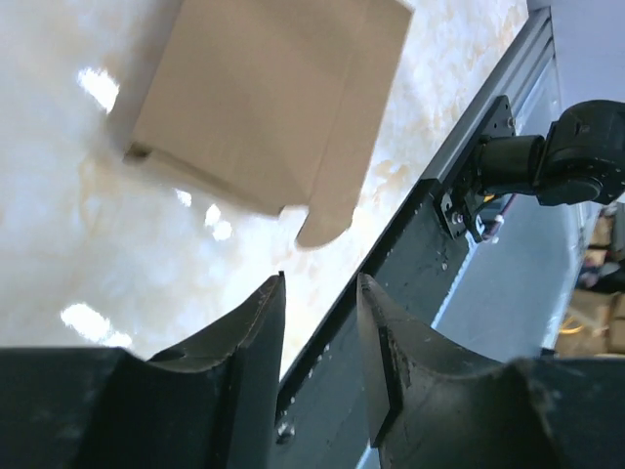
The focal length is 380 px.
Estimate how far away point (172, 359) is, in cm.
7.0
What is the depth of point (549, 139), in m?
0.38
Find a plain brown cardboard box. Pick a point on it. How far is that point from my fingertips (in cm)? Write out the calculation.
Where the fingertips would meet: pixel (319, 284), depth ≈ 14.9 cm
Plain brown cardboard box: pixel (266, 102), depth ≈ 17.9 cm
Ahead = object depth − fingertip depth = 17.9 − 14.9 = 3.0 cm
Right of the fingertips ≈ -2.5 cm
Down from the fingertips ≈ -8.2 cm
Distance = √(ahead² + right² + down²) = √(3.0² + (-2.5)² + (-8.2)²) = 9.1 cm
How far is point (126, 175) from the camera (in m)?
0.18
